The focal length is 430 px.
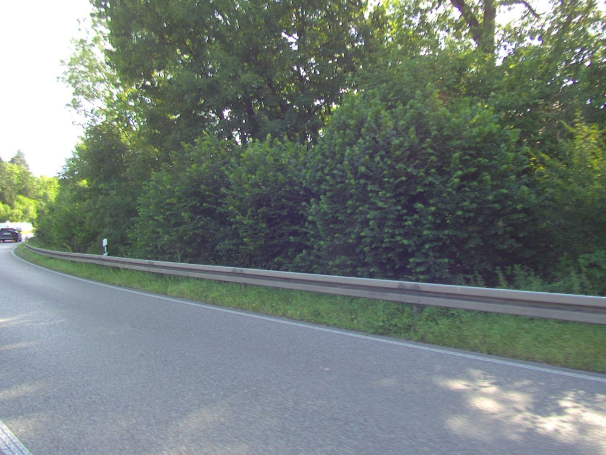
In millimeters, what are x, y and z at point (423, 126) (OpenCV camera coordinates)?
(2499, -2039, 8899)

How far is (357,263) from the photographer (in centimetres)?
898

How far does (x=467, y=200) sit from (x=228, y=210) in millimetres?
6819

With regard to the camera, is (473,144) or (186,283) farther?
(186,283)

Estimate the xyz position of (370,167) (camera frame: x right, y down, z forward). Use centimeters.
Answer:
(137, -118, 868)

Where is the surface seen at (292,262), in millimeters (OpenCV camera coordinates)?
(-255, 840, 10789)

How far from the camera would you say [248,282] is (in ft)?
28.8

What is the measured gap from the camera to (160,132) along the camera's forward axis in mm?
22614

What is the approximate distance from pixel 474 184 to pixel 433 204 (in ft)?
3.08

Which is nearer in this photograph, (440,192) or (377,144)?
(440,192)

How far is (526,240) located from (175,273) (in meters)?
8.03

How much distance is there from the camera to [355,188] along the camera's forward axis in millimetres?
9073

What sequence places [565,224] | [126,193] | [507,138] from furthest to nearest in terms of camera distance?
1. [126,193]
2. [507,138]
3. [565,224]

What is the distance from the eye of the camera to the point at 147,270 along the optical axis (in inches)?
470

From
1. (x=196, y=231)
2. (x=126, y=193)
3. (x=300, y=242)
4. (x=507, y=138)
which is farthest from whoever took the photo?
(x=126, y=193)

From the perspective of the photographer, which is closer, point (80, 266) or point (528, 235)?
point (528, 235)

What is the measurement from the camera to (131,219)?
18245 mm

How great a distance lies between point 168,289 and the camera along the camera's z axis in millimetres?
11045

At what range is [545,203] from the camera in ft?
27.5

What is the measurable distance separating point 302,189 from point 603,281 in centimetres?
632

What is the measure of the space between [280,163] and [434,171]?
13.0 feet

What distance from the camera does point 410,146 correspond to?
8.39 m

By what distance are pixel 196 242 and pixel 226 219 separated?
45.8 inches
